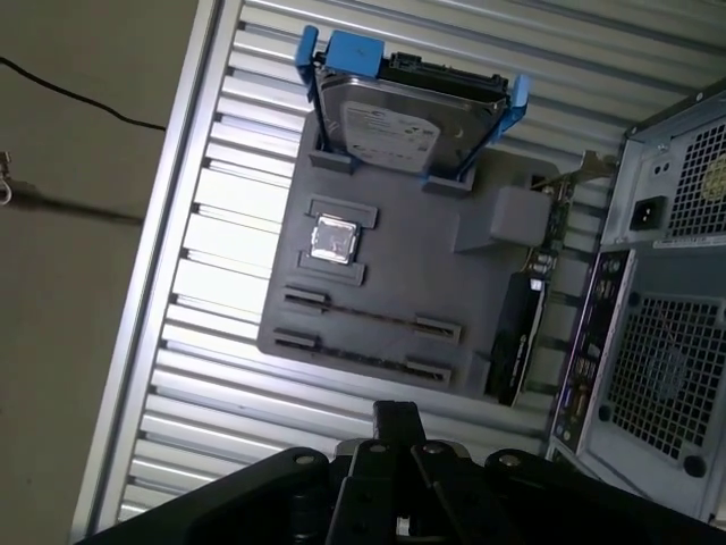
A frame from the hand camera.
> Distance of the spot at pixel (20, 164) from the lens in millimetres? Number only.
1122
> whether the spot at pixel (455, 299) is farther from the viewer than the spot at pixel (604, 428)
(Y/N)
Y.
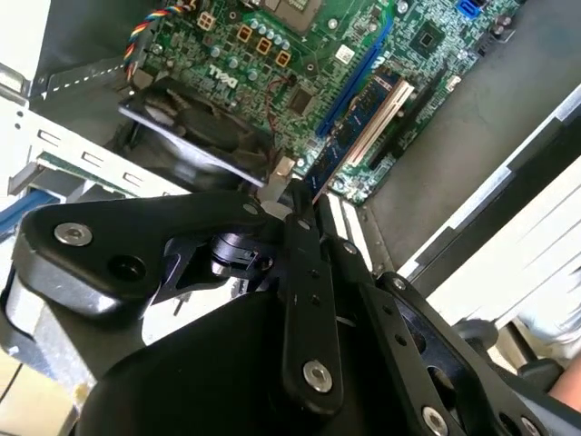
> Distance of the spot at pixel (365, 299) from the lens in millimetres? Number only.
92
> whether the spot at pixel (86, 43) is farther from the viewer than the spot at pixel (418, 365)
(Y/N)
Y.
